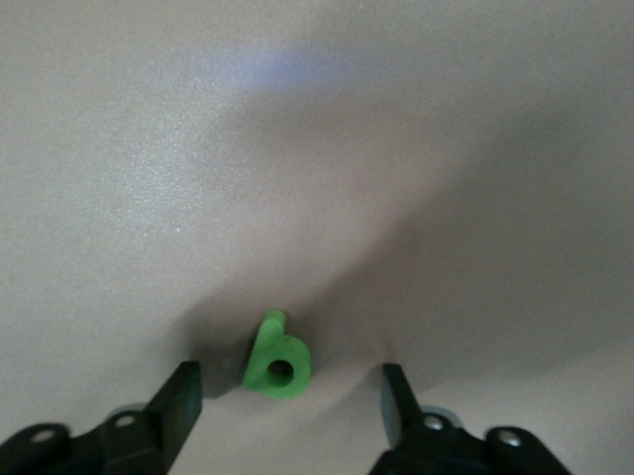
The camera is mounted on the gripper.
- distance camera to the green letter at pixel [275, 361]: 15 centimetres
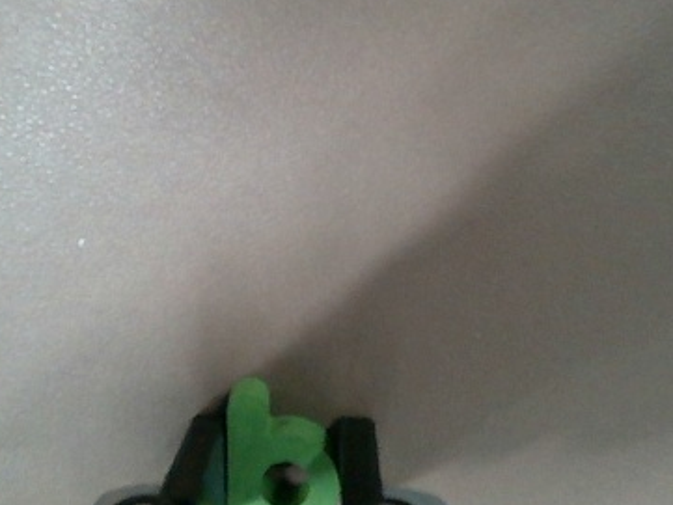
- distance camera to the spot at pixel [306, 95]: 14 centimetres
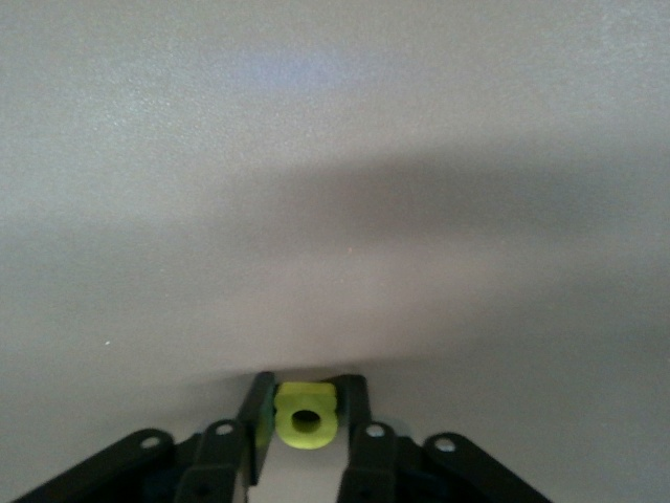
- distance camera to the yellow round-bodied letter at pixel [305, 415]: 16 centimetres
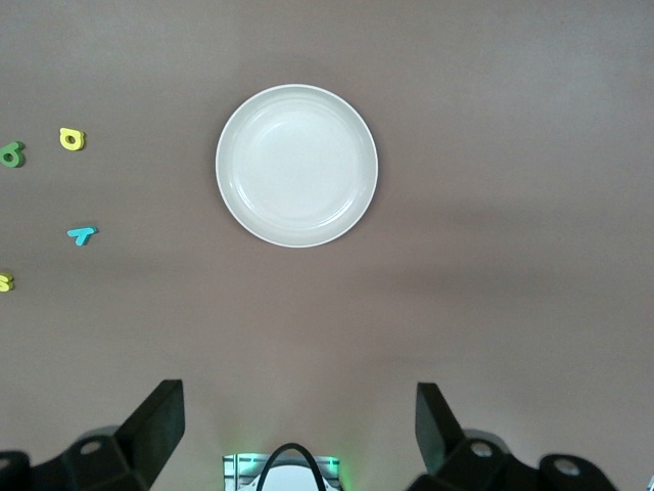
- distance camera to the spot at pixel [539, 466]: 10 centimetres
